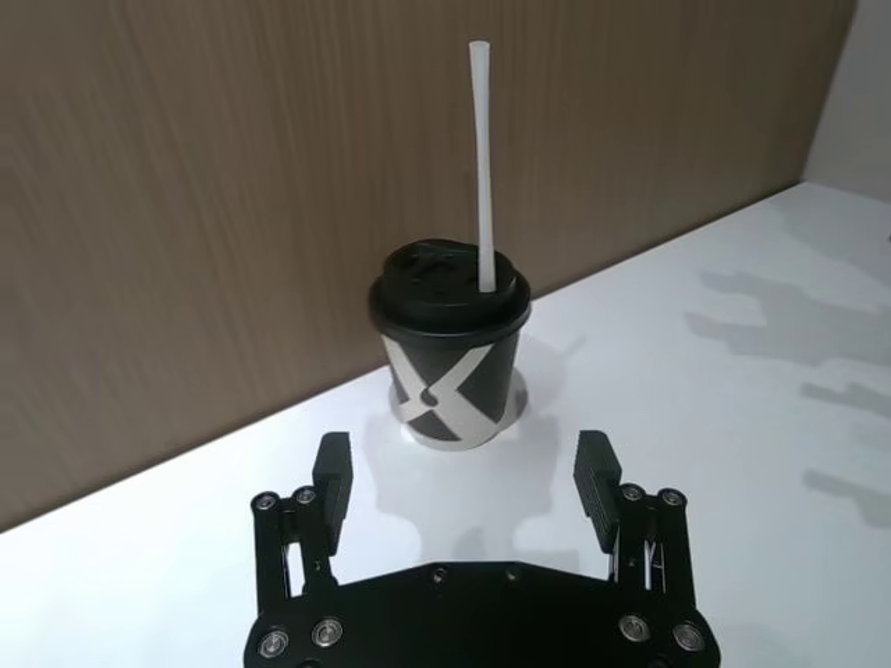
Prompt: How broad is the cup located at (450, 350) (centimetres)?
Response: I'd say 7.5cm.

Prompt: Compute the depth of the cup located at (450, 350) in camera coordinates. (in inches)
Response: Looks like 10.4in.

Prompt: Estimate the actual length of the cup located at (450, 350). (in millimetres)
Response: Probably 115mm.

